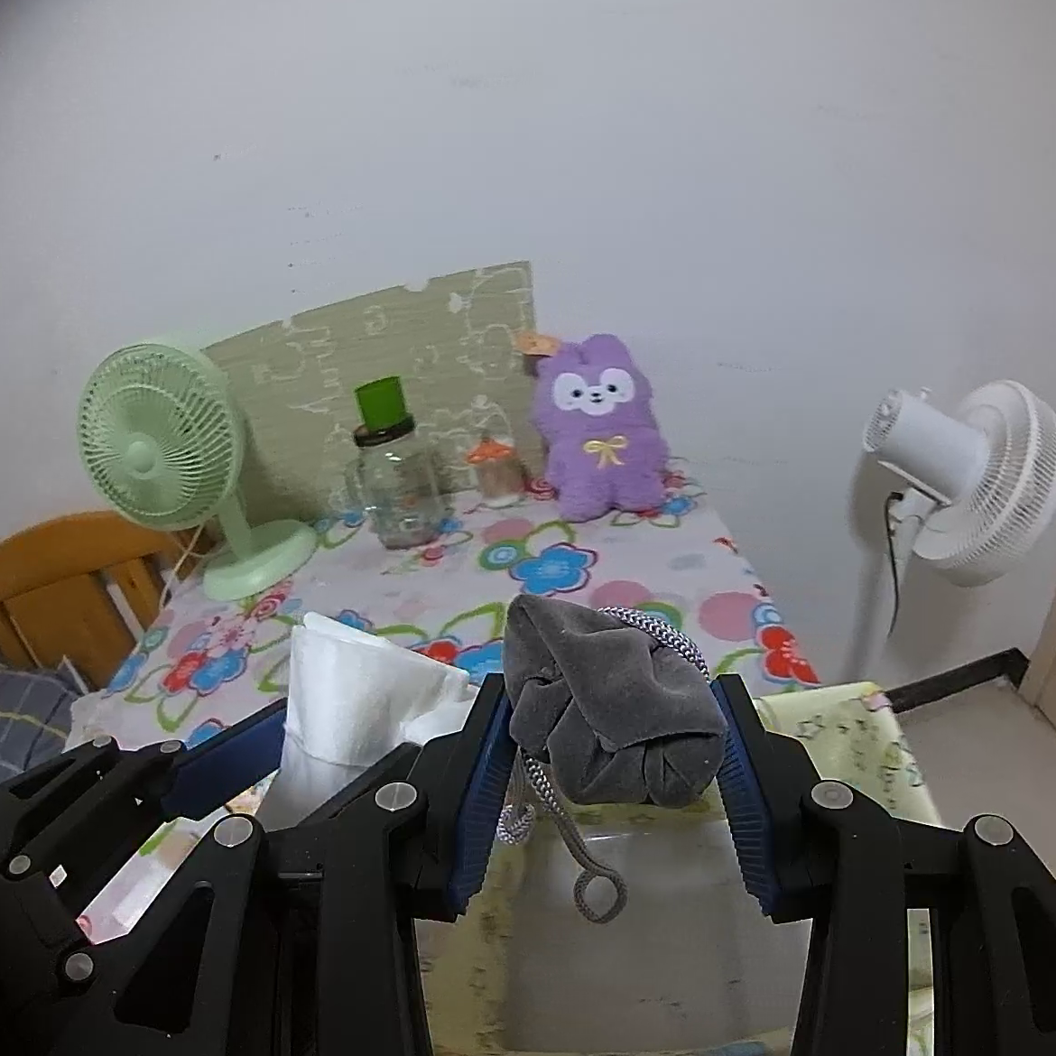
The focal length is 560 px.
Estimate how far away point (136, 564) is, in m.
0.655
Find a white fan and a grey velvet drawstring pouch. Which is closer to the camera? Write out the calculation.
White fan: pixel (984, 470), depth ≈ 57.5 cm
Grey velvet drawstring pouch: pixel (627, 722), depth ≈ 9.5 cm
Compare the depths: 9.5 < 57.5
Closer to the camera: grey velvet drawstring pouch
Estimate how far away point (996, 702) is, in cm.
110.5
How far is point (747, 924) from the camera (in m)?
0.218
